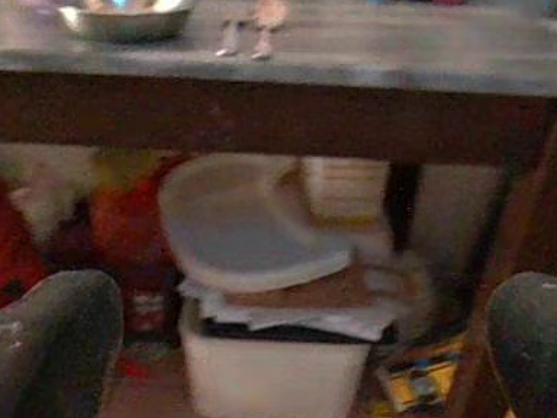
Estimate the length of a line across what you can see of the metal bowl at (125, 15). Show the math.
Actual span ≈ 10.9 cm
Edges: (61, 15), (187, 15)
Span in pixels = 187 − 61 = 126 px
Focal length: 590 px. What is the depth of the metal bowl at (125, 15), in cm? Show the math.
Distance = focal length × actual span / span in pixels = 590 × 10.9 / 126 = 51.0 cm
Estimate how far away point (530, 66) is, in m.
0.53
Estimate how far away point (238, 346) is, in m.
0.90
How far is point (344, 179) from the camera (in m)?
0.98
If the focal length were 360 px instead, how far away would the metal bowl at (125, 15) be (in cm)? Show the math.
Distance = focal length × actual span / span in pixels = 360 × 10.9 / 126 = 31.1 cm
